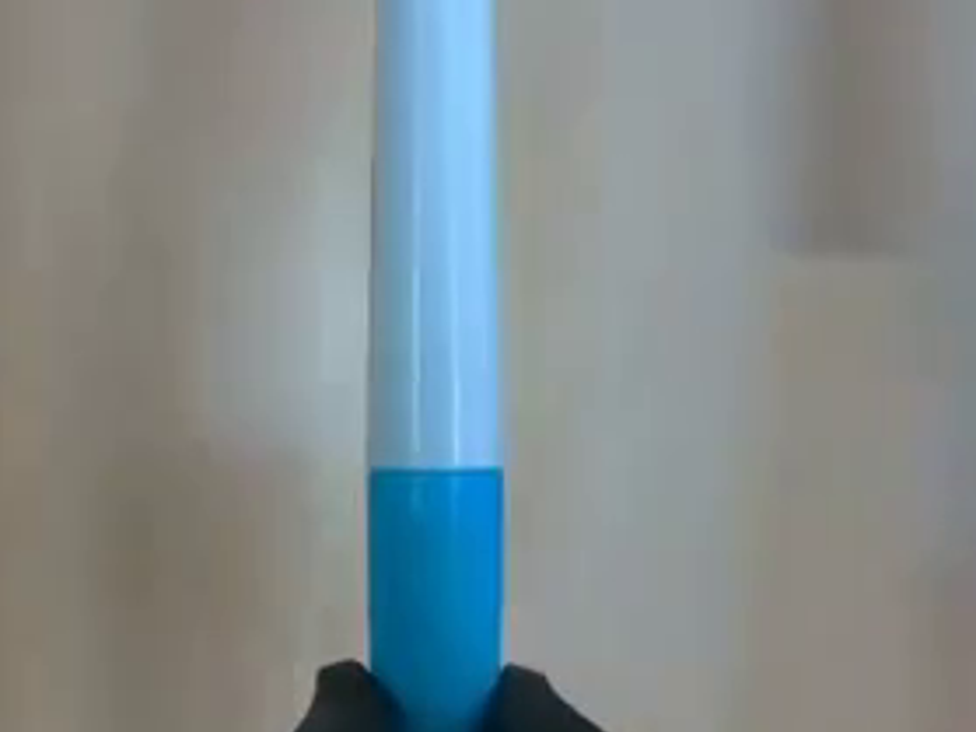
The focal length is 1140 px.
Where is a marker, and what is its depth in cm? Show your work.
Pixel: (435, 267)
Edges: (372, 381), (498, 381)
Apparent size = 498 - 372 = 126 px
Physical size ≈ 1.1 cm
Depth = focal length * physical size / apparent size = 1140 * 1.1 / 126 = 10.0 cm
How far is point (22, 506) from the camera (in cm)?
19.2
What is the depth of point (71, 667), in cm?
19.7
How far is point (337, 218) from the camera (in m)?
0.200
